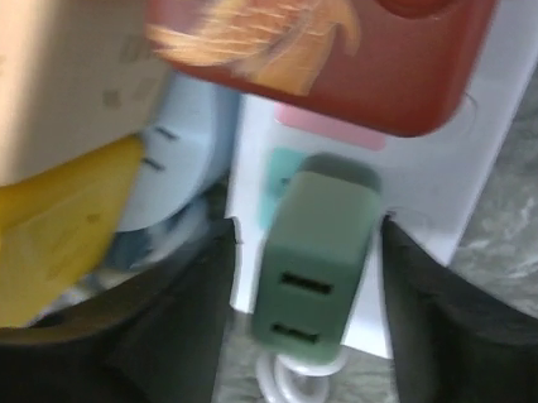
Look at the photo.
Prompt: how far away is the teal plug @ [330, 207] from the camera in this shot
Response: Approximately 13.2 centimetres.

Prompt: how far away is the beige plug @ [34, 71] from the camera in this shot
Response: Approximately 9.5 centimetres.

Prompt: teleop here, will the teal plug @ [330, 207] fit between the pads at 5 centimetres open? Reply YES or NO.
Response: YES

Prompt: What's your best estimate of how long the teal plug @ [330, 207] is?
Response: Maybe 5.9 centimetres.

